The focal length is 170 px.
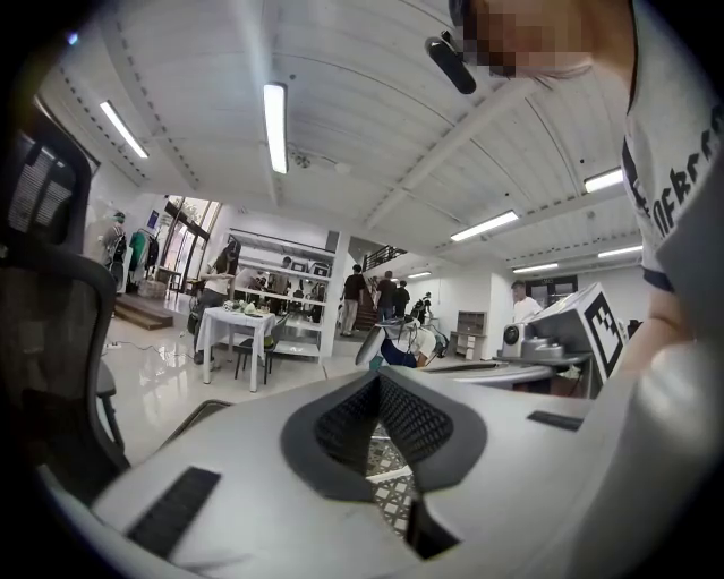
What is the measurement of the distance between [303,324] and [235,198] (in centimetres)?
266.2

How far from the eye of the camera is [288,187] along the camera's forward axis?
2.421 m

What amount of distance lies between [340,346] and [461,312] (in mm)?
3080

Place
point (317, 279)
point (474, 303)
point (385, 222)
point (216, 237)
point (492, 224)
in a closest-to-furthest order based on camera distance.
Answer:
point (492, 224)
point (317, 279)
point (385, 222)
point (474, 303)
point (216, 237)

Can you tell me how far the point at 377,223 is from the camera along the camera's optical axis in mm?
3250

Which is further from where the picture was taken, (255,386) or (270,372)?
(270,372)

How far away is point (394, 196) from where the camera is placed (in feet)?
7.081

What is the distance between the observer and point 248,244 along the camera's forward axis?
2573 mm

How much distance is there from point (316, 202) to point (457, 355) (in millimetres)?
4632

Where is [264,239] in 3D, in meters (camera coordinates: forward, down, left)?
(2.378, -0.763, 1.504)

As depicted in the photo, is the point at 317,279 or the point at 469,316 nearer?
the point at 317,279

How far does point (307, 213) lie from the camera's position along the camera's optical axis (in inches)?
119.10

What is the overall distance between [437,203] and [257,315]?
2789 mm

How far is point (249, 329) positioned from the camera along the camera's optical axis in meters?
2.390

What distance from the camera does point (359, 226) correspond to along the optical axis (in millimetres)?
3308

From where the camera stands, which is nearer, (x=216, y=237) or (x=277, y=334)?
(x=277, y=334)

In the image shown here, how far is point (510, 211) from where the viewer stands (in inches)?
61.03

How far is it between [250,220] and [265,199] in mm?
2695

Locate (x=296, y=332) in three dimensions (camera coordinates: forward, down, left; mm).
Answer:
(3146, 835, 1276)

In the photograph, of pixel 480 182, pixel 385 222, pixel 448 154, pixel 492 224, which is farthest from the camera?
pixel 385 222

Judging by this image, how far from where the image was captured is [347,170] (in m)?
1.690

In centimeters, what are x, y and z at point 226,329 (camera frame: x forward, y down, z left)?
(164.6, 45.4, 155.8)

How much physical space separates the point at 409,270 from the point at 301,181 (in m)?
3.503
